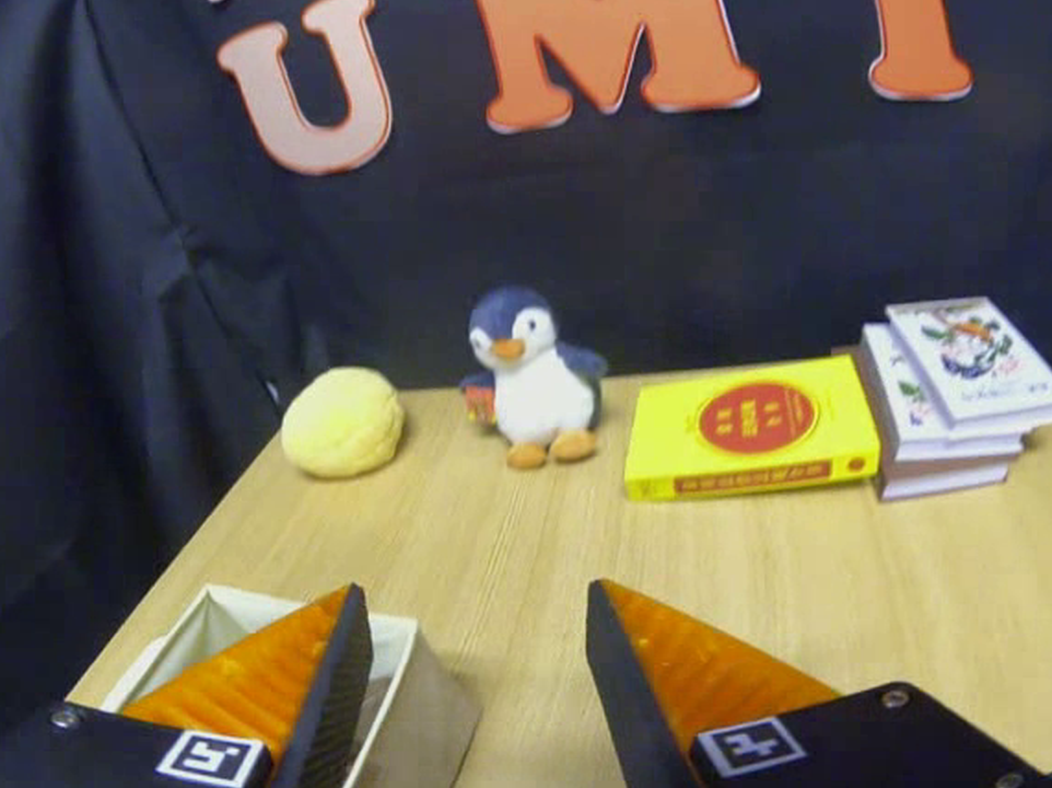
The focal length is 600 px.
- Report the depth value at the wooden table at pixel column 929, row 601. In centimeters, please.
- approx. 37.0 centimeters
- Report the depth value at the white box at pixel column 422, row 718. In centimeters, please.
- approx. 32.2 centimeters
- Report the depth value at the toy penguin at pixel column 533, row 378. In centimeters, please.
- approx. 70.9 centimeters
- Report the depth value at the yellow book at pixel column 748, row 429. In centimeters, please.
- approx. 59.5 centimeters
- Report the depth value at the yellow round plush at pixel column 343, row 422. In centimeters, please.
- approx. 74.8 centimeters
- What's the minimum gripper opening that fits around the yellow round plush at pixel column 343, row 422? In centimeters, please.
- approx. 16.2 centimeters
